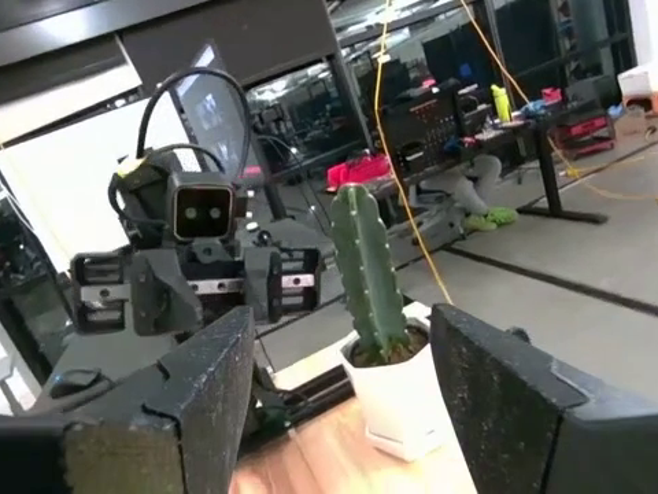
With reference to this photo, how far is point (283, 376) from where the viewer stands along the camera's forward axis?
868 millimetres

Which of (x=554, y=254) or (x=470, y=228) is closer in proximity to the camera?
(x=554, y=254)

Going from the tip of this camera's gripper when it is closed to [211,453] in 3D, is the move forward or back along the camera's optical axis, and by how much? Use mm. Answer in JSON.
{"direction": "back", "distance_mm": 39}

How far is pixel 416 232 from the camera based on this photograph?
11.784 ft

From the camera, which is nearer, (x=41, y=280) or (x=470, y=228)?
(x=41, y=280)

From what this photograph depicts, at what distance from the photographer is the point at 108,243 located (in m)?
3.195

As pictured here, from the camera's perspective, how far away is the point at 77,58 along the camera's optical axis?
3063 mm

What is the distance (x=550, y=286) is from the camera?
2662mm

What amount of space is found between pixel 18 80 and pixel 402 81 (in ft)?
10.106

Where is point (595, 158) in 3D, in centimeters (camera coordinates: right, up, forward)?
(264.4, 87.9, 455.6)

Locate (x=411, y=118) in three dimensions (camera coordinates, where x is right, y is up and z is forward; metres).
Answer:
(0.471, 0.733, 2.576)

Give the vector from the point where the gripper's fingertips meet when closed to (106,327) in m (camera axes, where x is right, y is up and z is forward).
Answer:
(-0.164, -0.039, 0.199)

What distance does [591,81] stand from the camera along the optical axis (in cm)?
501.4

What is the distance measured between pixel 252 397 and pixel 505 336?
2.351ft

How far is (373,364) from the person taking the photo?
1.921 ft

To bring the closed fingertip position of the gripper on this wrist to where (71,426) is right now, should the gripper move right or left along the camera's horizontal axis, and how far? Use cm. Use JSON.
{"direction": "left", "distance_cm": 2.5}

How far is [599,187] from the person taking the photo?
3.859 meters

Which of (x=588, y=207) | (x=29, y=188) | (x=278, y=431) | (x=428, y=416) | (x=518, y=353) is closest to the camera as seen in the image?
(x=518, y=353)

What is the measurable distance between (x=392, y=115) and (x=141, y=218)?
7.695ft

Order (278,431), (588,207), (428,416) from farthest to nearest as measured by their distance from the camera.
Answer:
(588,207) → (278,431) → (428,416)

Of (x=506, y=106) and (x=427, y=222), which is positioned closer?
(x=506, y=106)

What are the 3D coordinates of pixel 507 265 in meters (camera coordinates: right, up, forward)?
(1.208, -0.126, 3.086)

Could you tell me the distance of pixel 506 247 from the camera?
338.5 cm

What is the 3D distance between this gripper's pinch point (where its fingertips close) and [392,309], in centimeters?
46.1

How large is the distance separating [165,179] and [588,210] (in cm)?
375.8

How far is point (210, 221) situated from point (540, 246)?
3.252 m

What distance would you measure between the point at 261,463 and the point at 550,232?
323.0 centimetres
